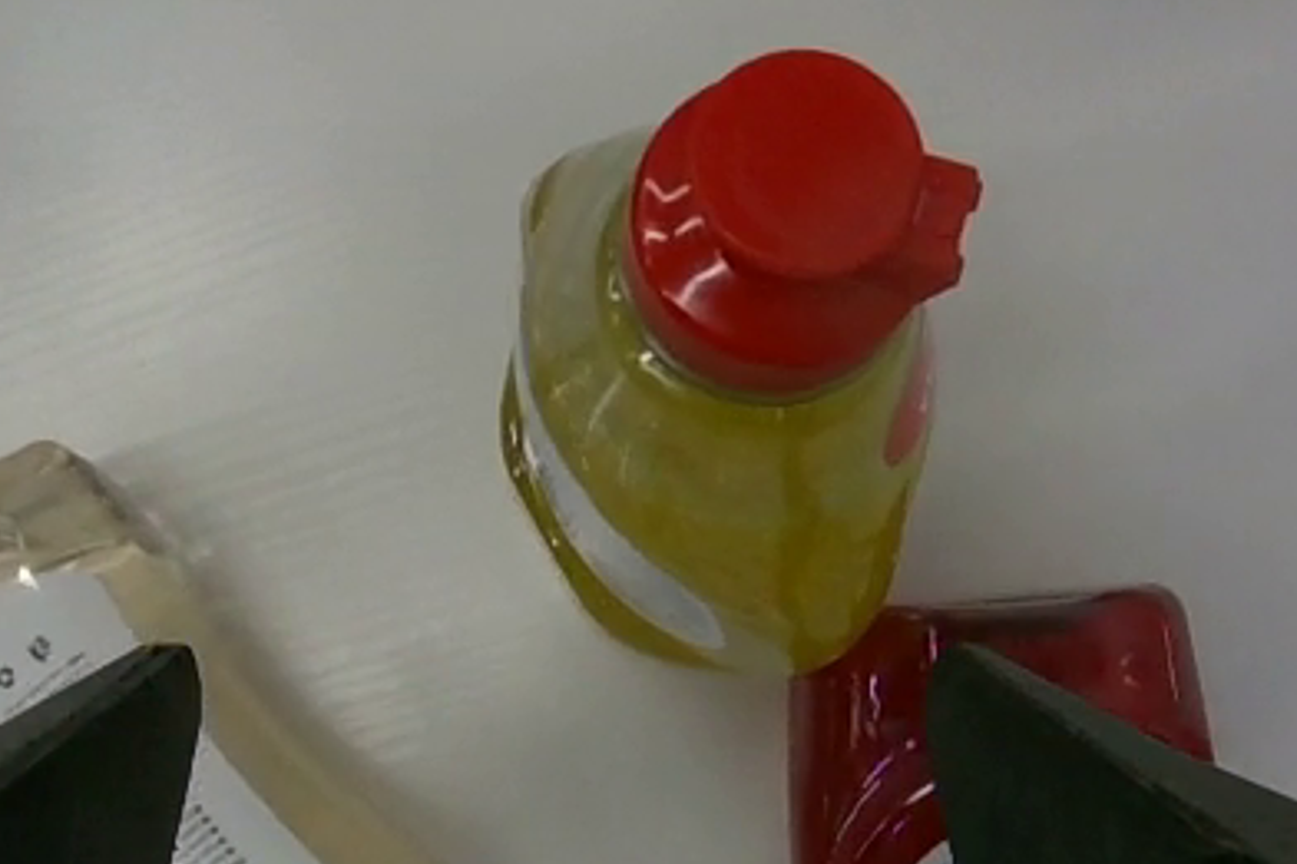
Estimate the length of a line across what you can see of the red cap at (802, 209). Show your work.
True span: about 3.2 cm
Endpoints: (665, 347), (906, 106)
Apparent span = sqrt((906 - 665)^2 + (347 - 106)^2) = 341 px
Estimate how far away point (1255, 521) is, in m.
0.313
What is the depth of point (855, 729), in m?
0.266
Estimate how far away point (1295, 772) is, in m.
0.306
